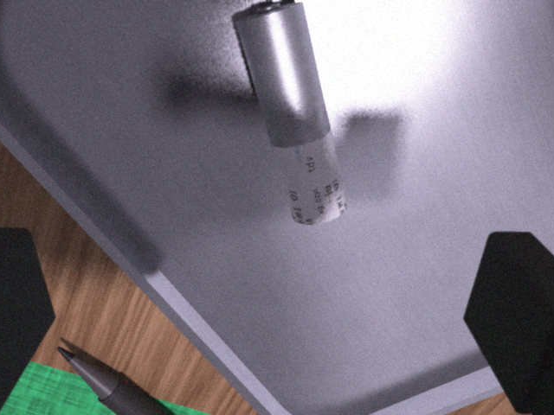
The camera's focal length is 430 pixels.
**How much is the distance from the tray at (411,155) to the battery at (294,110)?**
I get 55 millimetres.

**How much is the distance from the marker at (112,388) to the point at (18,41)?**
I get 155 millimetres.

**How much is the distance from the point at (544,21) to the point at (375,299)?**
I get 122 millimetres.

